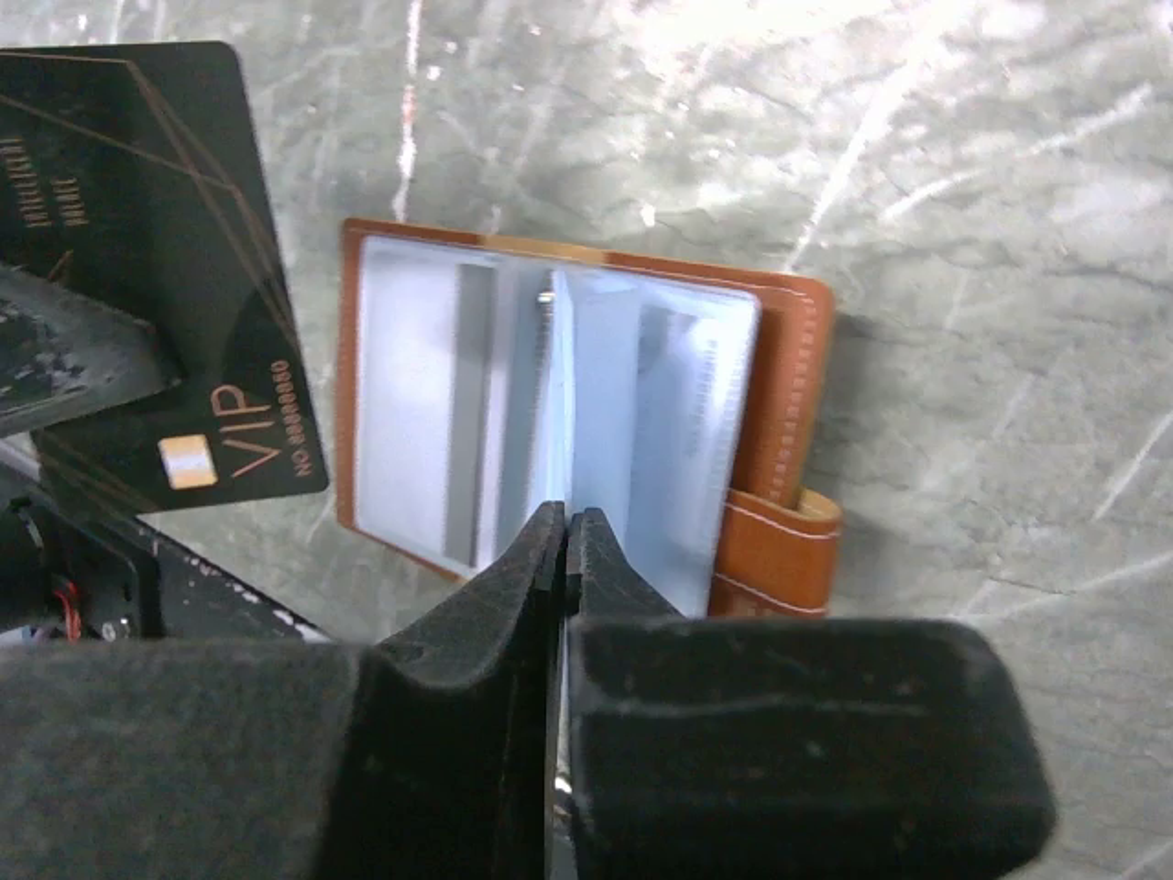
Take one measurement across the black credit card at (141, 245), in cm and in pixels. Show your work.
Physical size ~ 8.4 cm
Edges: (104, 46), (190, 507)
Size in the image = sqrt((190 - 104)**2 + (507 - 46)**2) = 469 px
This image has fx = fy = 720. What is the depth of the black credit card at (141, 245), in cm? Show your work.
Depth = focal length * physical size / size in the image = 720 * 8.4 / 469 = 12.9 cm
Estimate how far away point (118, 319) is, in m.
0.128
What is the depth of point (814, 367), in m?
0.145
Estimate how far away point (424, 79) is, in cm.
20.4
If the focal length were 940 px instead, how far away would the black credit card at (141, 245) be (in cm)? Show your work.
Depth = focal length * physical size / size in the image = 940 * 8.4 / 469 = 16.8 cm
